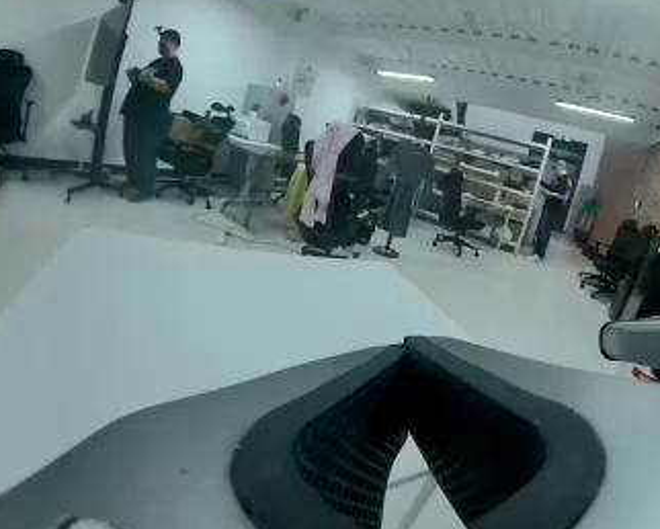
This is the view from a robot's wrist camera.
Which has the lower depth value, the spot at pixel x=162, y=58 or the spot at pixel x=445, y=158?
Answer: the spot at pixel x=162, y=58
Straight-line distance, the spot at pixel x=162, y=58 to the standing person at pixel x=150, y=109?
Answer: 0.49 m
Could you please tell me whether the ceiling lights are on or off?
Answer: The ceiling lights are on.
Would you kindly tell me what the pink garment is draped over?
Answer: A black office chair
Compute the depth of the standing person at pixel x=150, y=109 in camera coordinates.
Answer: 2.41 m
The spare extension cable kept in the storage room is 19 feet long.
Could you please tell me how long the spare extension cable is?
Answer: The spare extension cable is 19 feet long.
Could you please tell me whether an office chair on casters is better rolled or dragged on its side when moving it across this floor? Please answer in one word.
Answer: Rolled
